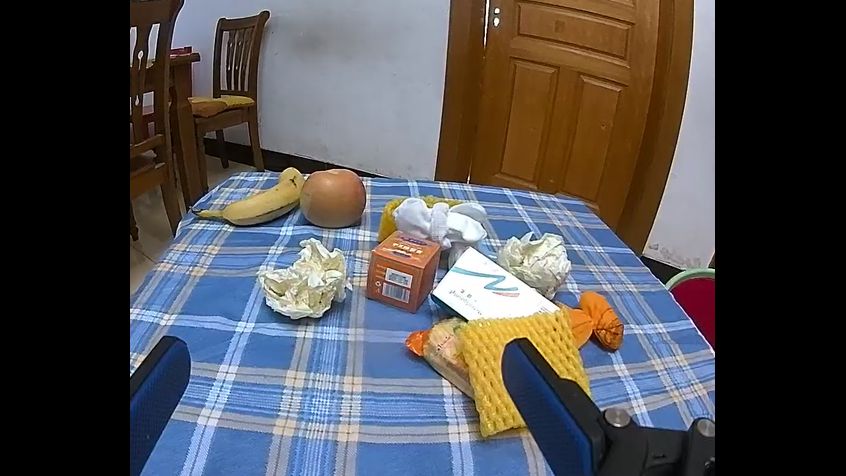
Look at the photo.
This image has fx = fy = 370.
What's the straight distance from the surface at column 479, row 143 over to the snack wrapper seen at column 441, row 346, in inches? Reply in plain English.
The vector from the surface at column 479, row 143 to the snack wrapper seen at column 441, row 346 has a length of 62.4 in.
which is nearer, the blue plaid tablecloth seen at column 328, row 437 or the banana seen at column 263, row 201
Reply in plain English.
Looking at the blue plaid tablecloth seen at column 328, row 437 and the banana seen at column 263, row 201, the camera sits closer to the blue plaid tablecloth.
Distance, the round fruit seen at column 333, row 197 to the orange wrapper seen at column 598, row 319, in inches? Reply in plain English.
The direct distance between the round fruit seen at column 333, row 197 and the orange wrapper seen at column 598, row 319 works out to 10.8 in.
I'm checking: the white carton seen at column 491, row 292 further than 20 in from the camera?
Nope
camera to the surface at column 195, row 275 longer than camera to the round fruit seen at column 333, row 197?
Nope
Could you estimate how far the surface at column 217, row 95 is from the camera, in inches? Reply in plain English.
The surface at column 217, row 95 lies at roughly 67.7 in from the camera.
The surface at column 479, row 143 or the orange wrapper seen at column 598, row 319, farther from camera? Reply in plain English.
Of the surface at column 479, row 143 and the orange wrapper seen at column 598, row 319, the one with the larger depth is the surface at column 479, row 143.
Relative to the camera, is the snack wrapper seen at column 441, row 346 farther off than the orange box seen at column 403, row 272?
Nope
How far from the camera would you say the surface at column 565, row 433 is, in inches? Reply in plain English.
From where the picture was taken, the surface at column 565, row 433 is about 2.9 in away.
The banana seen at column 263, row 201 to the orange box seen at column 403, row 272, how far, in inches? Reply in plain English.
From the banana seen at column 263, row 201 to the orange box seen at column 403, row 272 it is 7.6 in.
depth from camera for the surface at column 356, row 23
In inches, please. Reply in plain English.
The camera sees the surface at column 356, row 23 at a depth of 56.3 in.
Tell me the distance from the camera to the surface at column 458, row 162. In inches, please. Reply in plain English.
The surface at column 458, row 162 sits 62.5 in from the camera.
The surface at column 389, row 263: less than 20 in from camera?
Yep
